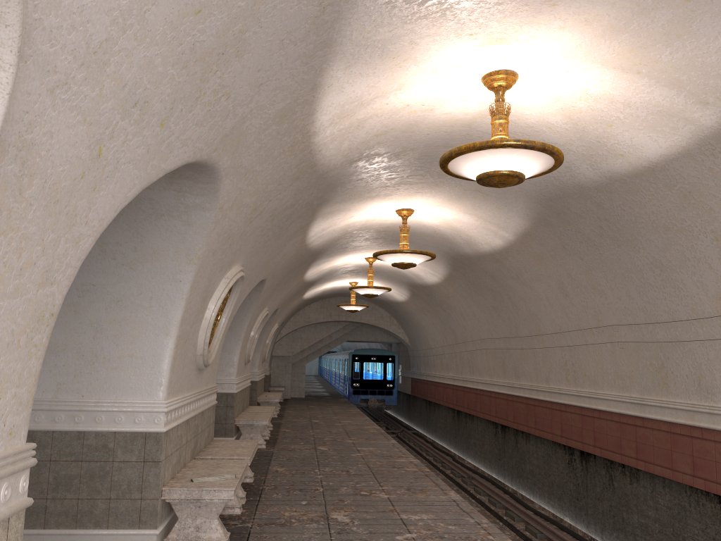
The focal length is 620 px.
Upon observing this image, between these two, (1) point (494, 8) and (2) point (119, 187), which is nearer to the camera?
(2) point (119, 187)

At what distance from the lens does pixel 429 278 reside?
15290 millimetres

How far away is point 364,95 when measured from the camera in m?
5.04

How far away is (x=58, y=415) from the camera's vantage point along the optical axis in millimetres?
5189

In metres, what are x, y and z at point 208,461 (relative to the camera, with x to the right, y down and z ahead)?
(-1.62, 2.03, 6.62)

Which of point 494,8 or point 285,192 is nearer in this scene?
point 494,8

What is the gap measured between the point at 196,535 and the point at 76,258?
11.2ft

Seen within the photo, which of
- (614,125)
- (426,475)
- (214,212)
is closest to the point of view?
(214,212)

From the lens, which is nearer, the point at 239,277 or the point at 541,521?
the point at 239,277

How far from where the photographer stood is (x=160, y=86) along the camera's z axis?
272 centimetres

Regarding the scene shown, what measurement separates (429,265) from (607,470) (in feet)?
20.1

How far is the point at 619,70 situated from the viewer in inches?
193

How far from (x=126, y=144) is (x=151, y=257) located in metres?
2.51

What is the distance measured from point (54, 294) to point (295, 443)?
32.3 ft

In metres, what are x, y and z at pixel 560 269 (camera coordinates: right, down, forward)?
(2.97, -0.02, 9.25)

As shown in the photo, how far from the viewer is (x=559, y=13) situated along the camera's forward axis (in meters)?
4.31

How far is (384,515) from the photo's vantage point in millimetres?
6551

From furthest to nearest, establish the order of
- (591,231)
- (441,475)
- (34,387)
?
(441,475) → (591,231) → (34,387)

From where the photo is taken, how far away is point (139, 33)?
2.30m

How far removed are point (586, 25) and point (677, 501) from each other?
231 inches

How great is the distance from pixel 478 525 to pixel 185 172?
4490 mm

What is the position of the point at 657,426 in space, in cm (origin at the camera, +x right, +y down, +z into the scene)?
(370, 194, 778)

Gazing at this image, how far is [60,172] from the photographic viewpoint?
2.32 m
